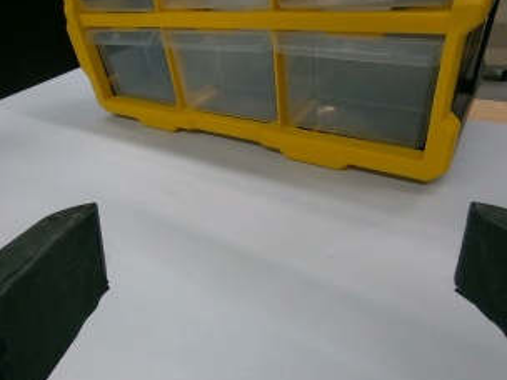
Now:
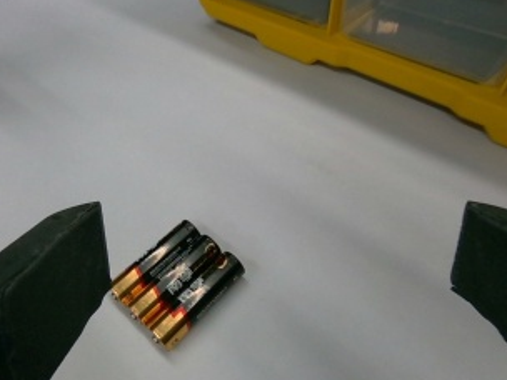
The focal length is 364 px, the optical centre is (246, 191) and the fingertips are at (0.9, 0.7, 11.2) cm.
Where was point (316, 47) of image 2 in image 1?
[174, 118]
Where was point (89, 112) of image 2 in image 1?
[9, 186]
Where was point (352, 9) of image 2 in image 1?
[197, 90]
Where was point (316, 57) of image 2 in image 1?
[176, 125]
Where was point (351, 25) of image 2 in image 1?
[196, 101]
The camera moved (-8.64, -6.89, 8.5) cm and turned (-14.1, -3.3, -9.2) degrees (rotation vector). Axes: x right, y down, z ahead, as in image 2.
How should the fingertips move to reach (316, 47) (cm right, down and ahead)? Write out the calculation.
Same point in image 1: (174, 118)
Lens distortion: small
Corrected for the turn = (174, 118) rotated by (14.1, 3.3, 9.2) degrees = (211, 9)
Parallax in x = 211 - 316 = -105 px
Pixels from centre = 211 - 246 = -35 px
Depth = (focal length * move right - pixels from centre * move ahead) / parallax = (364 * (-8.64) - (-35) * 8.5) / (-105) = (-3144.96 - (-297.5)) / (-105) = -2847.46 / (-105) = 27.1 cm
Right of the camera = (x - centre x) * depth / focal length = (316 - 246) * 27.1 / 364 = 5.2 cm
Down from the camera = (y - centre y) * depth / focal length = (47 - 191) * 27.1 / 364 = -10.7 cm
From the fingertips = (right, down, depth) - fingertips = (5.2, -10.7, 27.1) - (0.9, 0.7, 11.2) = (4.3, -11.4, 15.9) cm
Would closing now pinch that exact spot? no
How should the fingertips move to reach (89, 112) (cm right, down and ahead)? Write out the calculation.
Same point in image 1: (9, 186)
Lens distortion: small
Corrected for the turn = (9, 186) rotated by (14.1, 3.3, 9.2) degrees = (39, 59)
Parallax in y = 59 - 112 = -53 px
Pixels from centre = 59 - 191 = -132 px
Depth = (focal length * move down - pixels from centre * move ahead) / parallax = (364 * (-6.89) - (-132) * 8.5) / (-53) = (-2507.96 - (-1122)) / (-53) = -1385.96 / (-53) = 26.2 cm
Right of the camera = (x - centre x) * depth / focal length = (89 - 246) * 26.2 / 364 = -11.3 cm
Down from the camera = (y - centre y) * depth / focal length = (112 - 191) * 26.2 / 364 = -5.7 cm
From the fingertips = (right, down, depth) - fingertips = (-11.3, -5.7, 26.2) - (0.9, 0.7, 11.2) = (-12.2, -6.4, 15.0) cm
Would closing now pinch that exact spot? no
